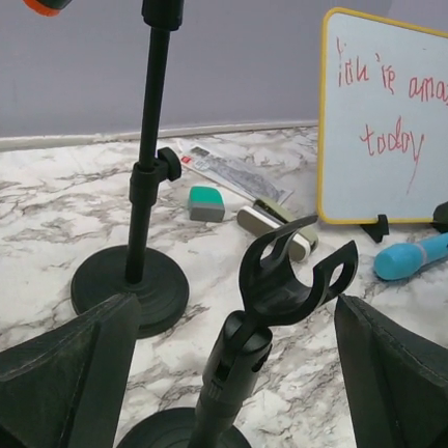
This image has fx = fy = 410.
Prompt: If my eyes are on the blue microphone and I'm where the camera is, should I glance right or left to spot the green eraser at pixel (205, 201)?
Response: left

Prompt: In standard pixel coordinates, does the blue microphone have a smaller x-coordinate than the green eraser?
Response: no

